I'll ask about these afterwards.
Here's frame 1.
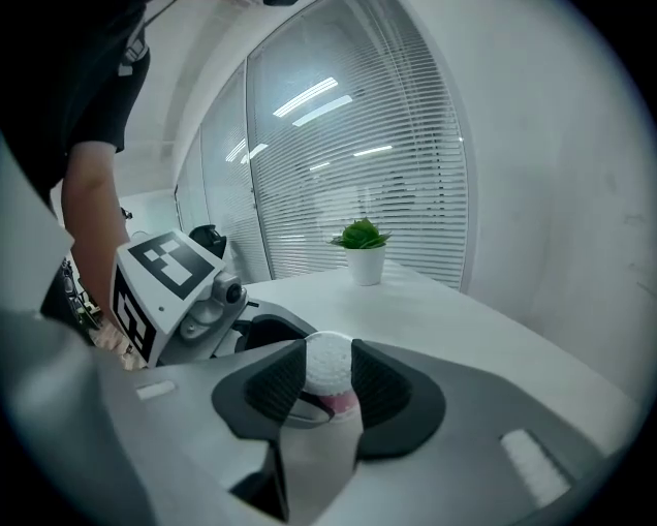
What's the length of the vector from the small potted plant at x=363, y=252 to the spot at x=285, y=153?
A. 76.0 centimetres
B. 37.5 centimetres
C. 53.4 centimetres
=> A.
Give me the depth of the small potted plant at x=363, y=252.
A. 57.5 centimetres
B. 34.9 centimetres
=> B.
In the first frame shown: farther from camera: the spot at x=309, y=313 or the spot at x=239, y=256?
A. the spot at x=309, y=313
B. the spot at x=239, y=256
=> B.
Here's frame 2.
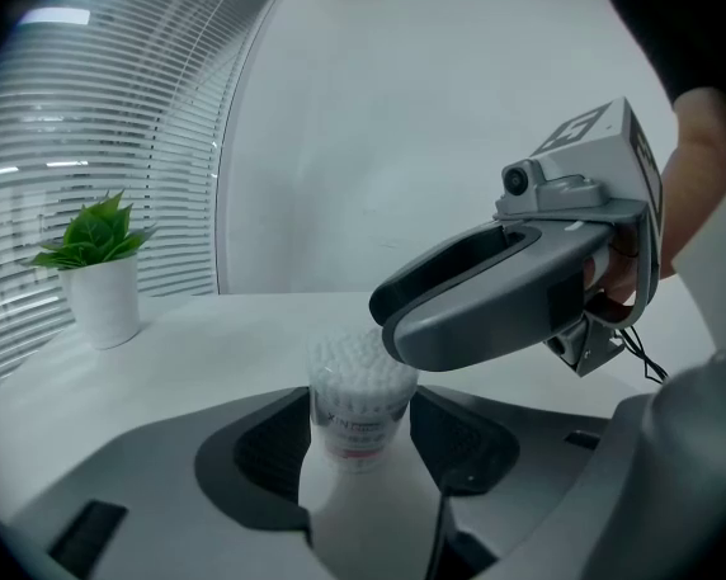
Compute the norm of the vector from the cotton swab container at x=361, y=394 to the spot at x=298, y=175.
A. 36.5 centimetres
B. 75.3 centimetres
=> B.
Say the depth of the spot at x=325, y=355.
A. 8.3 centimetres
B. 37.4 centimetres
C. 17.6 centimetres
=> A.
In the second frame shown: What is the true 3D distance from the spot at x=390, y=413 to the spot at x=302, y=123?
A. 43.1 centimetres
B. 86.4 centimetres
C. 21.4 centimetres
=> B.
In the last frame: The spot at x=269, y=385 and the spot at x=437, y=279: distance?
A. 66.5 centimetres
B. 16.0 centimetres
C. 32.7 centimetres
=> B.
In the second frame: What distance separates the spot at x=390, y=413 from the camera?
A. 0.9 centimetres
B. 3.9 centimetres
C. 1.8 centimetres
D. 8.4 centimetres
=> D.
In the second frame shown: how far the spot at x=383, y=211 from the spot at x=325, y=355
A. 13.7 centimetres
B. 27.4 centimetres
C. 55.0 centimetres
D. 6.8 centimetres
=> C.
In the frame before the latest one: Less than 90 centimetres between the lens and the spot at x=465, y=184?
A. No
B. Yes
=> B.
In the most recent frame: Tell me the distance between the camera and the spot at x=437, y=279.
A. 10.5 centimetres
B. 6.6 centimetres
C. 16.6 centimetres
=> A.
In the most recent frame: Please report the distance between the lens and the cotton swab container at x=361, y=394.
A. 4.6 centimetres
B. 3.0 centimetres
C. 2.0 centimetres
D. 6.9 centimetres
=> D.
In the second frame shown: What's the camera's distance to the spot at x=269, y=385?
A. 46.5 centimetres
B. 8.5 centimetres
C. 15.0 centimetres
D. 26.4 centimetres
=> C.
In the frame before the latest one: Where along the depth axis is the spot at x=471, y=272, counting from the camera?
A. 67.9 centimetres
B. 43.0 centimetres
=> B.
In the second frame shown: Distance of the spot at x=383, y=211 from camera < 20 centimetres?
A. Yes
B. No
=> B.
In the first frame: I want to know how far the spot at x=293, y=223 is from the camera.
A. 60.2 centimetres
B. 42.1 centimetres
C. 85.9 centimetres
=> C.
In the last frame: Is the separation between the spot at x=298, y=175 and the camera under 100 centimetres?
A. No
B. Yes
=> B.
